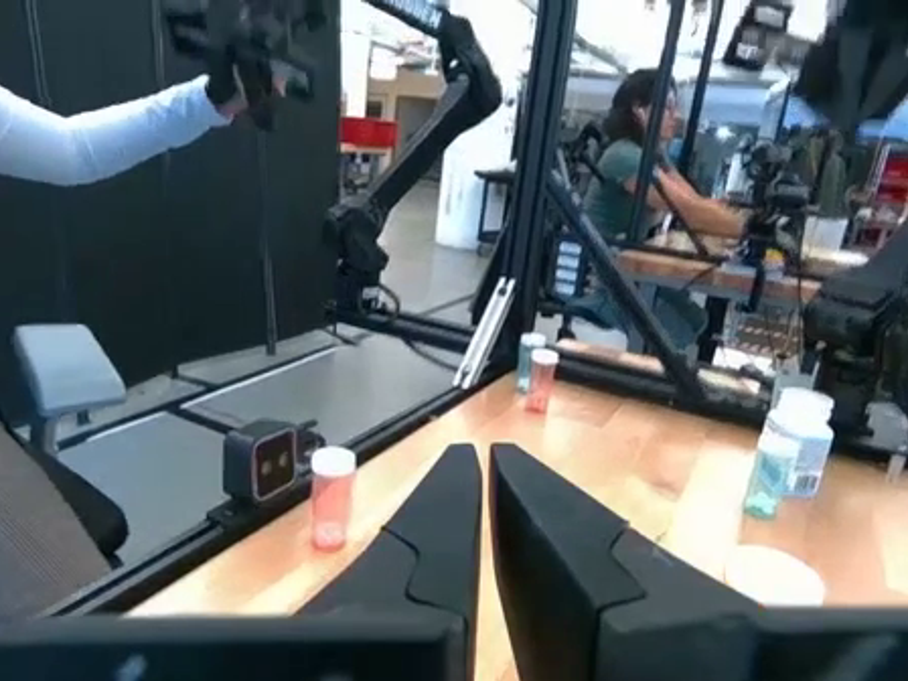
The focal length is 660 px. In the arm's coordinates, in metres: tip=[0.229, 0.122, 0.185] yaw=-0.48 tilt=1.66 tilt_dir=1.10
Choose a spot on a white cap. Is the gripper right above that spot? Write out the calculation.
White cap: pixel (333, 459)
Where the gripper would land: below the image
Gap right in the image ≈ -0.062 m
Gap up in the image ≈ 0.275 m
Image right, in the arm's axes = (cos(yaw), sin(yaw)) = (cos(-0.48), sin(-0.48)) = (0.887, -0.462)
Image up, in the arm's axes = (-sin(yaw), cos(yaw)) = (0.462, 0.887)
Move = gap right · image right + gap up · image up = -0.062 · (0.887, -0.462) + 0.275 · (0.462, 0.887) = (0.072, 0.273) m
Goal = tip + move = (0.229, 0.122) + (0.072, 0.273) = (0.301, 0.395) m
Distance to move = √(0.072² + 0.273²) = 0.282 m
Lined up (within 0.02 m)? 0.282 ≥ 0.02, so no
